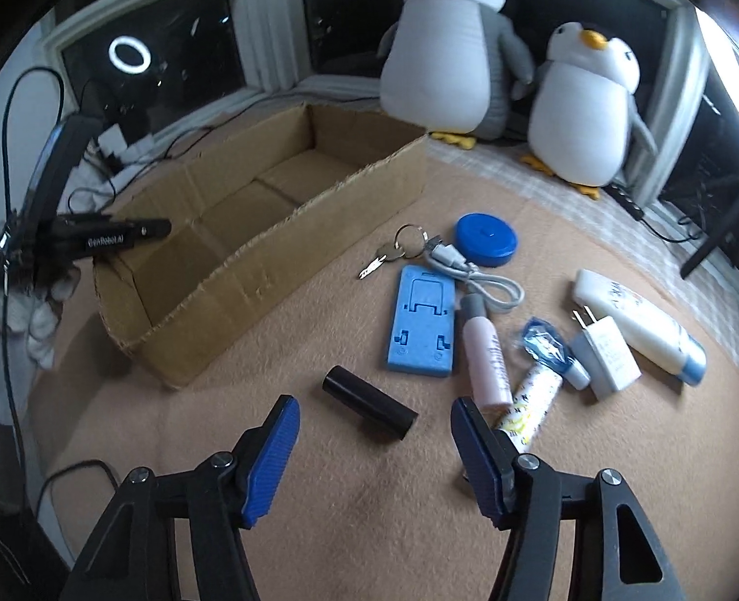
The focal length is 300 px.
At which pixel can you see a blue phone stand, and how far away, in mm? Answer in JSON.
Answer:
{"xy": [422, 325], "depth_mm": 179}

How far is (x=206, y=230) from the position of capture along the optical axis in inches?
9.88

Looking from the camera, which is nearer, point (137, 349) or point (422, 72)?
point (137, 349)

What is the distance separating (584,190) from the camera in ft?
0.899

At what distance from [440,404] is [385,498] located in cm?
6.0

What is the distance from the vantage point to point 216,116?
476 millimetres

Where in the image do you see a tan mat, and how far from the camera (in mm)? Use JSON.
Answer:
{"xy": [373, 521], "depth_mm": 123}

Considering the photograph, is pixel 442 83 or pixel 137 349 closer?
pixel 137 349

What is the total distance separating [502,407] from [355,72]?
0.631m

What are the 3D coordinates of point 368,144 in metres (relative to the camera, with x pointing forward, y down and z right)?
(0.267, -0.153, -0.002)

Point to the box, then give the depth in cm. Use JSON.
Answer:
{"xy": [285, 257], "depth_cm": 17.1}

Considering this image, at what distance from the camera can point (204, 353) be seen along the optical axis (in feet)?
0.533

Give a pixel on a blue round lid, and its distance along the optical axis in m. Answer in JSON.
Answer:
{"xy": [486, 240], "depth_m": 0.211}

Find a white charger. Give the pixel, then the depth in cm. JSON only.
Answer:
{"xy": [608, 360], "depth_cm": 14.0}

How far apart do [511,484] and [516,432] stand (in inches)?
3.33

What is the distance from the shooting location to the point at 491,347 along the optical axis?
0.155m

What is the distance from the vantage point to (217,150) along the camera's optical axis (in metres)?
0.241

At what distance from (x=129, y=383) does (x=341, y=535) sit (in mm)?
186

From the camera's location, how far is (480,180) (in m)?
0.279

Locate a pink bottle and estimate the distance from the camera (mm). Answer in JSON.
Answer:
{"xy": [488, 360], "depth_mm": 151}

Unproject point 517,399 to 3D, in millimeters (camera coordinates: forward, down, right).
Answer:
(146, 53, 82)

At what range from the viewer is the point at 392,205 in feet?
0.757

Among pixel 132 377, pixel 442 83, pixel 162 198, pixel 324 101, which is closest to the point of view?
pixel 132 377
